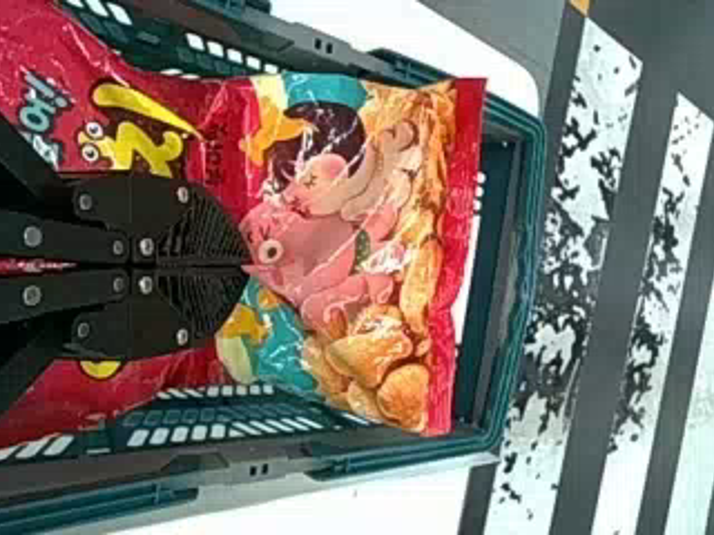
**Any idea how far the spot at pixel (679, 183) is from the spot at pixel (619, 96) in metres? Return JSON.**
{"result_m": 0.63}

**In this picture, how far from the camera is the spot at pixel (679, 183) in metres? Return JSON.**
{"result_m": 2.13}

**At what distance from the camera does the spot at pixel (623, 197) appear in metres? Return JSON.**
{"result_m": 1.91}

**i need the depth for the spot at pixel (619, 96)
(in metres) Return JSON.**
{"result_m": 1.82}

**Would you say the spot at pixel (603, 239) sits under 1 m away from the camera? Return JSON.**
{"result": false}

**the spot at pixel (688, 25) further than 0.8 m from cam
Return JSON.**
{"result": true}

**Please report the distance between the lens and the spot at pixel (637, 487). (in metres) Return JSON.**
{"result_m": 2.23}

**distance the spot at pixel (603, 239) and the spot at pixel (637, 487)
(in metres) Return JSON.**
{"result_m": 1.29}

